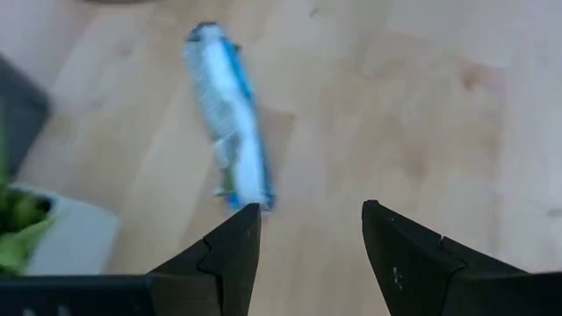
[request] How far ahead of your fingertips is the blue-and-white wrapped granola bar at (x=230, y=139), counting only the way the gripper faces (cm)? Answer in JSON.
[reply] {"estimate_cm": 7.4}
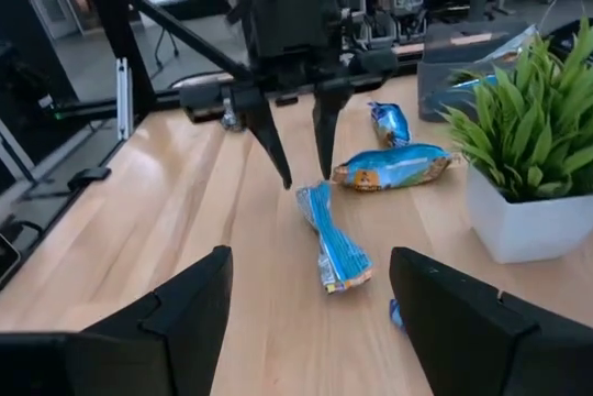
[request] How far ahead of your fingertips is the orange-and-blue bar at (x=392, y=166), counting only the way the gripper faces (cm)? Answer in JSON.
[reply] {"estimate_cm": 27.3}
